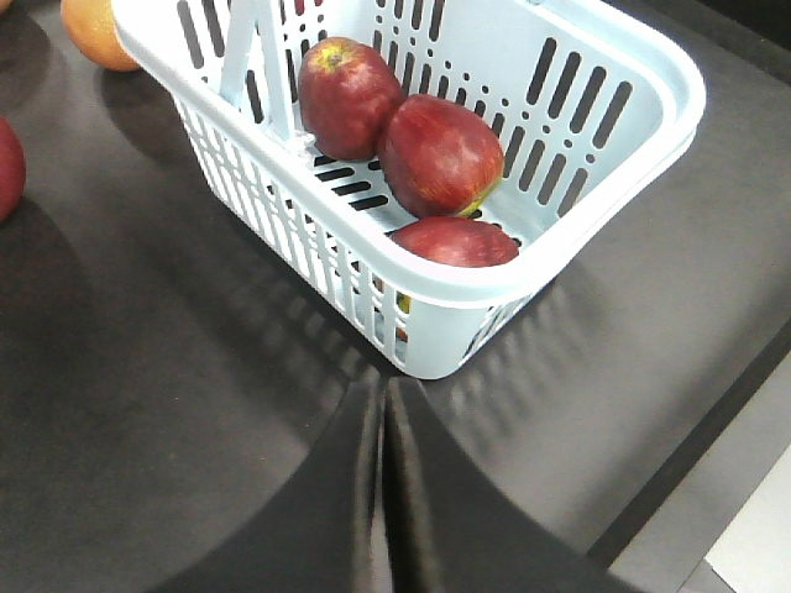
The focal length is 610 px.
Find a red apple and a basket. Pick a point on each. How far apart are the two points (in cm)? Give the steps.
Red apple: at (440, 155), depth ~ 37.1 cm
Basket: at (591, 101), depth ~ 35.5 cm
Gap in the image plane ~ 9.0 cm
Depth gap = 37.1 - 35.5 = 1.6 cm
Distance = sqrt(gap in the image plane**2 + depth gap**2) = sqrt(9.0**2 + 1.6**2) = 9.1 cm
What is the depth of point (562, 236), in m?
0.244
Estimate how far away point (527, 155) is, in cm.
39.9
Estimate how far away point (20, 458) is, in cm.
33.3
